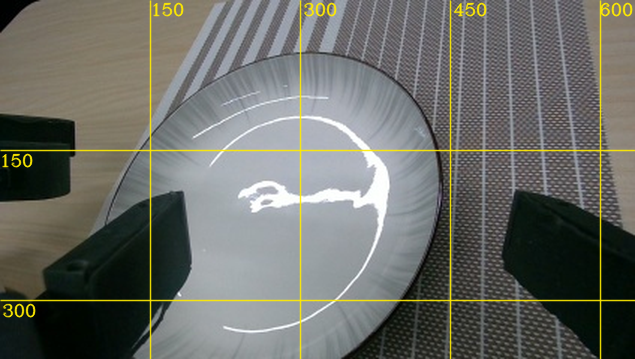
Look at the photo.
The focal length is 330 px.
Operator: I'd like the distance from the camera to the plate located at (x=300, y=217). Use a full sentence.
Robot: The distance between the camera and the plate located at (x=300, y=217) comes out to 18.2 centimeters.
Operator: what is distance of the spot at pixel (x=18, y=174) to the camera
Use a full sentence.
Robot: The photo places the spot at pixel (x=18, y=174) at a depth of 13.1 centimeters.
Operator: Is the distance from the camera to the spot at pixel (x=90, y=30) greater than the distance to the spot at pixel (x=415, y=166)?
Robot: Yes.
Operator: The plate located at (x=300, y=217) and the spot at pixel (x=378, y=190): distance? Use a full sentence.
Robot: The plate located at (x=300, y=217) and the spot at pixel (x=378, y=190) sit about 4.6 centimeters from each other.
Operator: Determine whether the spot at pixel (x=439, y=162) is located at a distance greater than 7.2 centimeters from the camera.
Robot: Yes.
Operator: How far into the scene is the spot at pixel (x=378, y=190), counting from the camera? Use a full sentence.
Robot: In camera coordinates, the spot at pixel (x=378, y=190) has a depth of 16.7 centimeters.
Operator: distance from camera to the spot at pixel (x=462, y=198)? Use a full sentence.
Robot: Looking through the camera, the spot at pixel (x=462, y=198) is about 15.9 centimeters away.
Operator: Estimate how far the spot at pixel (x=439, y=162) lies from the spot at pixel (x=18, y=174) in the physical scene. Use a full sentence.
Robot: Measured in 3D, the distance from the spot at pixel (x=18, y=174) to the spot at pixel (x=439, y=162) is 17.3 centimeters.
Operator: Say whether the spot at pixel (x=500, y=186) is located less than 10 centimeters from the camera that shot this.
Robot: No.
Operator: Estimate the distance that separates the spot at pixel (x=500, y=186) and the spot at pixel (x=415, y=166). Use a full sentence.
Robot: Going straight from the spot at pixel (x=500, y=186) to the spot at pixel (x=415, y=166) covers 4.3 centimeters.
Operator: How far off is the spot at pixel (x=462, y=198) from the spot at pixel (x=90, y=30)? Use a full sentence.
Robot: Measured in 3D, the distance from the spot at pixel (x=90, y=30) to the spot at pixel (x=462, y=198) is 48.2 centimeters.
